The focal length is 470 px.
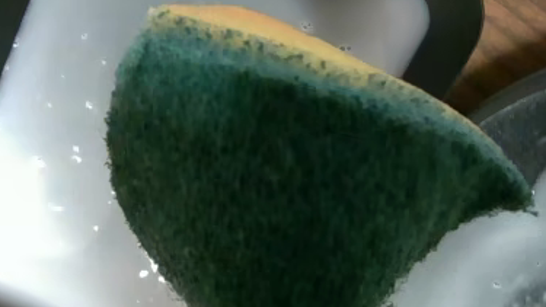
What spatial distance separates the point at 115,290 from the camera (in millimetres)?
258

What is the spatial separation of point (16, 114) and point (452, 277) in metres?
0.242

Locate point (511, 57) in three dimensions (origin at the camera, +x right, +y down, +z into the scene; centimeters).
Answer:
(11.8, -4.8, 23.5)

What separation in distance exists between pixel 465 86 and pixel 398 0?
0.056 metres

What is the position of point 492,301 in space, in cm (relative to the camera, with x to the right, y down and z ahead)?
(12.3, 8.3, 26.2)

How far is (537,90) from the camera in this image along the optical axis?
0.753 ft

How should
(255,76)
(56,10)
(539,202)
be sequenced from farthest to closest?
(539,202)
(56,10)
(255,76)

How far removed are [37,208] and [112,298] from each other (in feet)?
0.210

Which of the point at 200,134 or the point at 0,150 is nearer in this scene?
the point at 200,134

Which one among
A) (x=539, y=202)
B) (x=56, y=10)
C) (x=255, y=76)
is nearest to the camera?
(x=255, y=76)

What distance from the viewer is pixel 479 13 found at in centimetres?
18.7

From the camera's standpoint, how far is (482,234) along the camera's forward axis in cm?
25.2

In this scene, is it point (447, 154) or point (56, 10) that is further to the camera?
point (56, 10)

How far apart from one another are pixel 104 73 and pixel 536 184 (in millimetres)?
225

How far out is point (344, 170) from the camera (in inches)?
2.57

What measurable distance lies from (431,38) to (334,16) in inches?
1.87

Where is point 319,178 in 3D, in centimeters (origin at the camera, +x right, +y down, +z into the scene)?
(0.6, 0.3, 6.5)

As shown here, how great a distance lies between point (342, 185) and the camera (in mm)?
65

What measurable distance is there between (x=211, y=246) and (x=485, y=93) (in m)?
0.212

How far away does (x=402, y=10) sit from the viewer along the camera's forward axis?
0.737 feet

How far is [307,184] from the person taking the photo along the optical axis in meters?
0.065

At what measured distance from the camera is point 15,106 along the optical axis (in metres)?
0.229
